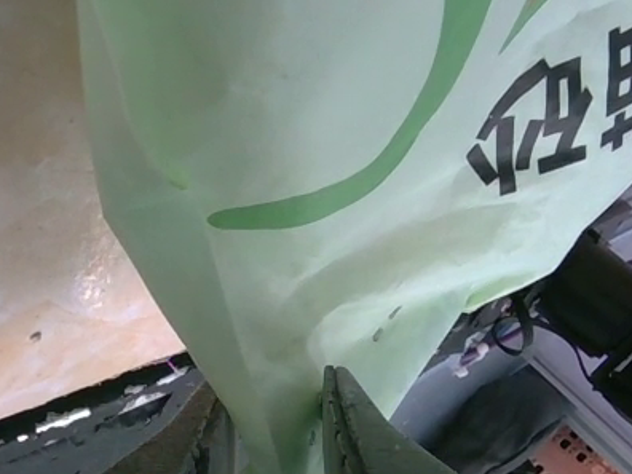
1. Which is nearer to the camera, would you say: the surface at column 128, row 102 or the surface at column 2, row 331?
Pretty sure it's the surface at column 128, row 102.
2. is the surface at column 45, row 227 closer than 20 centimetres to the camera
Yes.
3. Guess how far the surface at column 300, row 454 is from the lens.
The depth is 13.5 centimetres.
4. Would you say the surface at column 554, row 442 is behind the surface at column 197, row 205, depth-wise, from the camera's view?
Yes.
